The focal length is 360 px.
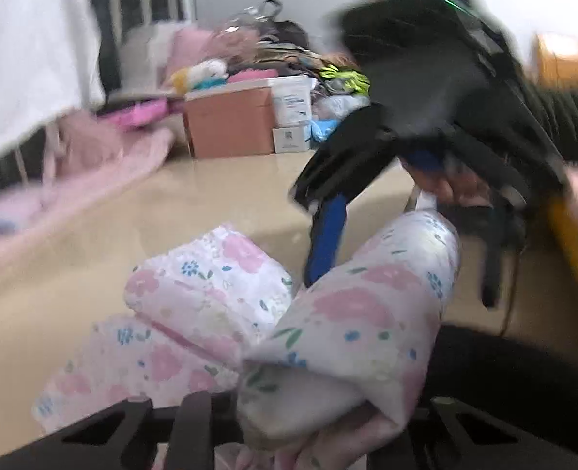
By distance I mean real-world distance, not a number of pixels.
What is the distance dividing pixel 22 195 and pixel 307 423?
0.790 meters

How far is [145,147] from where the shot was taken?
730mm

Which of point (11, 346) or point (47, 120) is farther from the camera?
point (47, 120)

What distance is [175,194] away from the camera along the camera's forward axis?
516 mm

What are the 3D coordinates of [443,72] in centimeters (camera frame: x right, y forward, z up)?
(8.7, 17.8, 9.6)

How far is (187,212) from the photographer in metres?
0.430

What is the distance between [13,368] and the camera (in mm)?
196

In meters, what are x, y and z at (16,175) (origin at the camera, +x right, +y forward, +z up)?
(-0.652, 0.678, 0.172)

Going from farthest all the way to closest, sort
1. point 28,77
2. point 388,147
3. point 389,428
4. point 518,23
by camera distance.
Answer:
point 518,23
point 28,77
point 388,147
point 389,428

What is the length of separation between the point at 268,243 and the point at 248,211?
3.64 inches

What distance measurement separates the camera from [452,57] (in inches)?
6.82

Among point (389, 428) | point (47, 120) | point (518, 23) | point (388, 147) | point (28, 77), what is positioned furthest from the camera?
point (518, 23)

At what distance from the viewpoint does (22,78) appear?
22.34 inches

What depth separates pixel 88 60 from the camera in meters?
0.716

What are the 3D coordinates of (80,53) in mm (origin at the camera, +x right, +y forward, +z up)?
(-509, 701, 475)

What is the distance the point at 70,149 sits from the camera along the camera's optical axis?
718 millimetres

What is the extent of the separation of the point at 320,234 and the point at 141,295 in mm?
107

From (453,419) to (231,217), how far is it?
13.54 inches

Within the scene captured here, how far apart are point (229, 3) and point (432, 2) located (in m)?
1.258

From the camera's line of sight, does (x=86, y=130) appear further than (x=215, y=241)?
Yes

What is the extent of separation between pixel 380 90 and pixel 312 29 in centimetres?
107.2

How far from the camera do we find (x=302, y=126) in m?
0.620

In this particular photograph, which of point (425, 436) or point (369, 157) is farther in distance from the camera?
point (369, 157)
